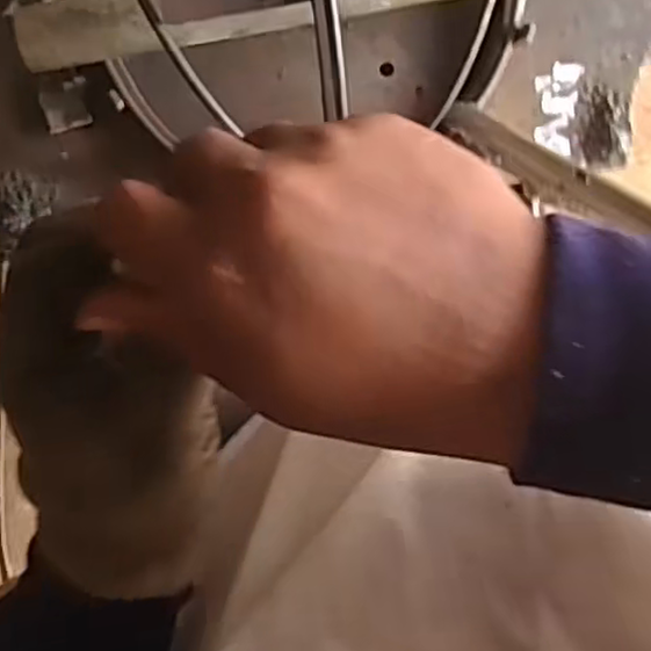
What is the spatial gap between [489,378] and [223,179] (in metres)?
0.081

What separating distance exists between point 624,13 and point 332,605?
33.3 cm

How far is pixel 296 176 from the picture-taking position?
19.3cm

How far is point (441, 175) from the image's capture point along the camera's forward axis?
0.670 feet

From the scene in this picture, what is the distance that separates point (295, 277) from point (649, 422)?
84 millimetres

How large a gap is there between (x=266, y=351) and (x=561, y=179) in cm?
18.5

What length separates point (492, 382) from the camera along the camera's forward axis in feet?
0.638

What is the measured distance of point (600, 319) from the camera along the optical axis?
190 mm

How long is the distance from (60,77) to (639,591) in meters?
0.332

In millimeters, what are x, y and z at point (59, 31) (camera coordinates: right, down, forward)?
(-127, -141, 348)

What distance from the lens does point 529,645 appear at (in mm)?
250

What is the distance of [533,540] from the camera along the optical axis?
275 millimetres

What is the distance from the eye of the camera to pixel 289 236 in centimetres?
18.9

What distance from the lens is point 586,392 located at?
190 mm

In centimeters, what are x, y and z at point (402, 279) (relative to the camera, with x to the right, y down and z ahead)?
(1.8, -1.2, 19.2)

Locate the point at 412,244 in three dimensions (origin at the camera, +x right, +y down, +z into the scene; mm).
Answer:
(20, -21, 193)

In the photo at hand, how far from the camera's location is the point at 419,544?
0.912 ft

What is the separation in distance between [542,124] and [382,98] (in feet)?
0.283
